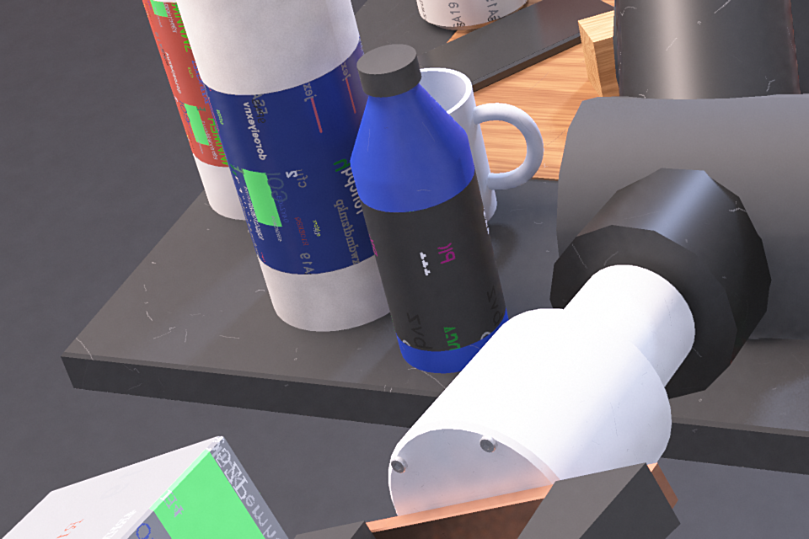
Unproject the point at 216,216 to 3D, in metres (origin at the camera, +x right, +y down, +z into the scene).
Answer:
(-0.121, -0.034, 1.090)

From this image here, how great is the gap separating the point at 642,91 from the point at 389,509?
5.484 feet

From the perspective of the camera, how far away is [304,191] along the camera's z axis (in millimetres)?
905

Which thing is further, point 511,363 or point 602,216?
point 602,216

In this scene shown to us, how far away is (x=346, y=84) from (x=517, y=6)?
0.368 m

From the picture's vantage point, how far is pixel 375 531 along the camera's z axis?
1.617ft

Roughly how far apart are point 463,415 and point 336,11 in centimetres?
44.4

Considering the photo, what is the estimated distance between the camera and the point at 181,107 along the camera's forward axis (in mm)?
1053

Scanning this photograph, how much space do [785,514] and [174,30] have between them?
130.2 centimetres

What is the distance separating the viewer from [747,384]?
844 millimetres

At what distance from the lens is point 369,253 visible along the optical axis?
3.073 ft

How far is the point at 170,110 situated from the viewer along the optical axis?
10.934 ft

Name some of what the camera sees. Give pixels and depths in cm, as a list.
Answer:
- bottle (425,216): 84.8 cm

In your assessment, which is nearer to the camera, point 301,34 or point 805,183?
point 805,183

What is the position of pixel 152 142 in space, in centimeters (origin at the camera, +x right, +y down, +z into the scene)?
(-48.2, -24.2, 323.8)

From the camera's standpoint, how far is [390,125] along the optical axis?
0.833 metres

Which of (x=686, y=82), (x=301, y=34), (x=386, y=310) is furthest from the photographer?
(x=386, y=310)

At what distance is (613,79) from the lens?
1.095m
